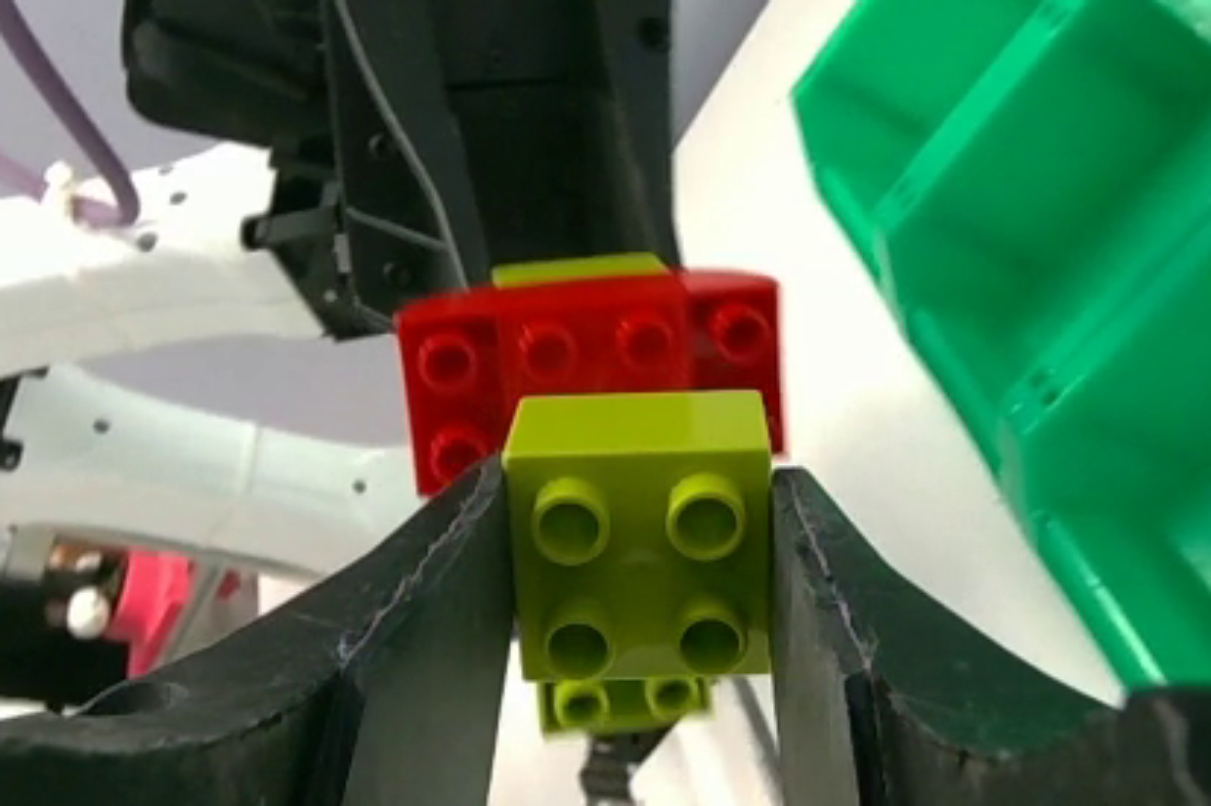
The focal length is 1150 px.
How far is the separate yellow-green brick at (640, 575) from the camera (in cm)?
14.3
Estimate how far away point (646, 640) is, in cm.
14.2
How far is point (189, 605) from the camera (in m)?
1.455
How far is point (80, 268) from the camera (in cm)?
39.9
